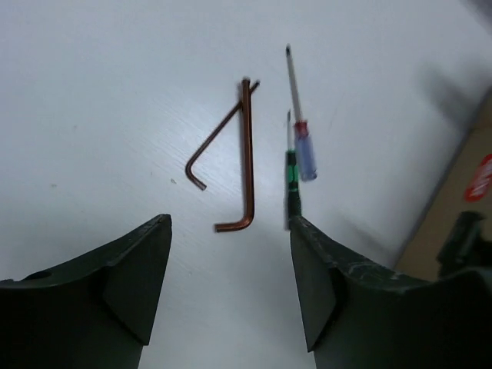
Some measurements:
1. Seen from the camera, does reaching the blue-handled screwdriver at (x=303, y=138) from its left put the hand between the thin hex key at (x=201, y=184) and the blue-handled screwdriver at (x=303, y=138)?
yes
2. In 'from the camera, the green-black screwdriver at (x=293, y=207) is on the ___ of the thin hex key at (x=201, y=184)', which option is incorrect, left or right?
left
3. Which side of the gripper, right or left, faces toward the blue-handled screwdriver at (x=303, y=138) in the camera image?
right
